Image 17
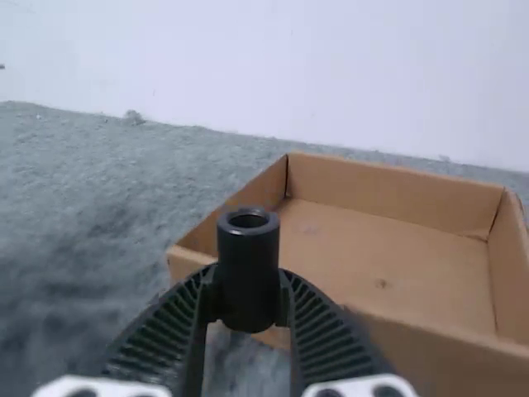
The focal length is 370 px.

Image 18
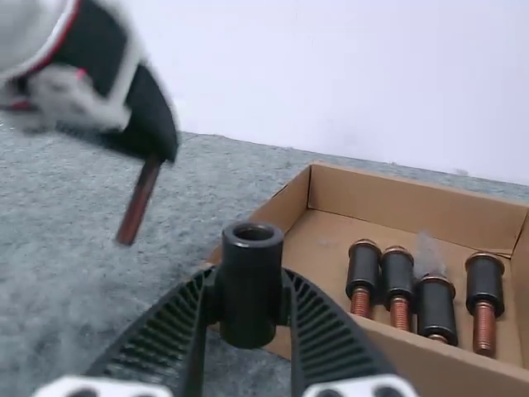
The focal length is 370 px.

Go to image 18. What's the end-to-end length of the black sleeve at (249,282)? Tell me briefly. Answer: close to 3.8 centimeters
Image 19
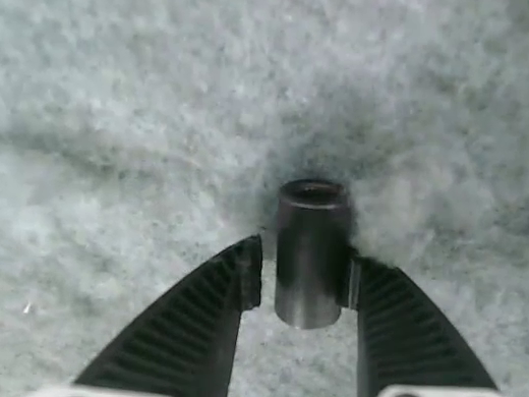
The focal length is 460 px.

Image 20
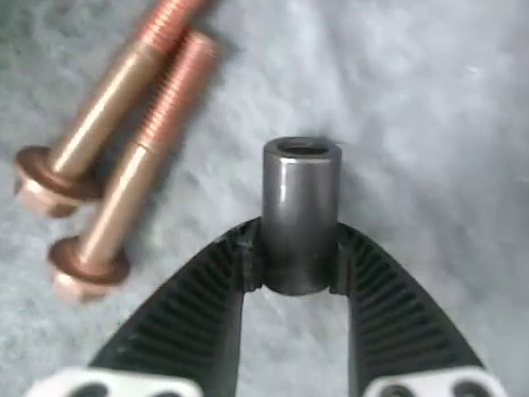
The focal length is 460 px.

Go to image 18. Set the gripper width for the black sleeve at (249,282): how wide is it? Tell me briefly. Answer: Close to 2.0 centimeters.
